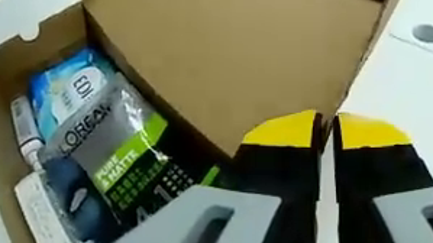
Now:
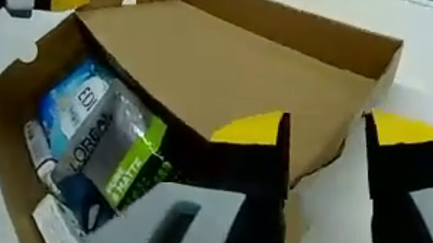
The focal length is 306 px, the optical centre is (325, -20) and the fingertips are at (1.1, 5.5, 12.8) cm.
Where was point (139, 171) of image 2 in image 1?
[134, 162]
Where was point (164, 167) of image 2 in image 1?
[160, 161]
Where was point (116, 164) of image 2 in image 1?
[110, 153]
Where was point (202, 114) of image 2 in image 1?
[208, 117]
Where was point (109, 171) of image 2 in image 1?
[101, 158]
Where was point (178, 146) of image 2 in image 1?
[176, 143]
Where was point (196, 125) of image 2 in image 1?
[200, 125]
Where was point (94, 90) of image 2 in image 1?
[92, 80]
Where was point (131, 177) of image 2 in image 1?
[124, 167]
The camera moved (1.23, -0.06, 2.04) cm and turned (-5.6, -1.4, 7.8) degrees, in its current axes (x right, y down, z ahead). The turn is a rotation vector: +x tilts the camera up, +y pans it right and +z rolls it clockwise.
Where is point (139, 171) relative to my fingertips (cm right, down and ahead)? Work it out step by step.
Match in image 1: (134, 162)
Lens distortion: too large to triangulate
Depth ≈ 13.6 cm
Right of the camera ≈ -11.6 cm
Down from the camera ≈ 11.9 cm
From the fingertips = (right, down, depth) - fingertips = (-11.6, 11.9, 13.6) - (1.1, 5.5, 12.8) = (-12.7, 6.4, 0.8) cm
Between the fingers? no
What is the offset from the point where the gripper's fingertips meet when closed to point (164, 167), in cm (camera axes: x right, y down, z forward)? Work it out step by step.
Match in image 1: (160, 161)
Lens distortion: too large to triangulate
Depth ≈ 13.9 cm
Right of the camera ≈ -9.6 cm
Down from the camera ≈ 11.2 cm
From the fingertips = (right, down, depth) - fingertips = (-9.6, 11.2, 13.9) - (1.1, 5.5, 12.8) = (-10.7, 5.7, 1.1) cm
Between the fingers? no
